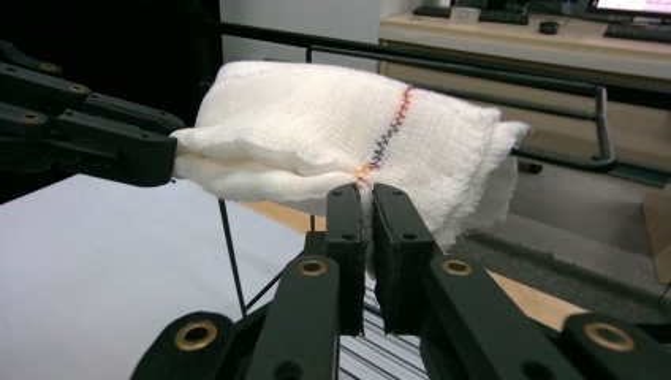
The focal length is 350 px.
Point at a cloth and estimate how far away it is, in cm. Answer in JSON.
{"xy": [306, 129], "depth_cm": 12.5}
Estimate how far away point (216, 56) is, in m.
1.51
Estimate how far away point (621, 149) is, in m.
1.09
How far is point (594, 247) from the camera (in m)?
1.35
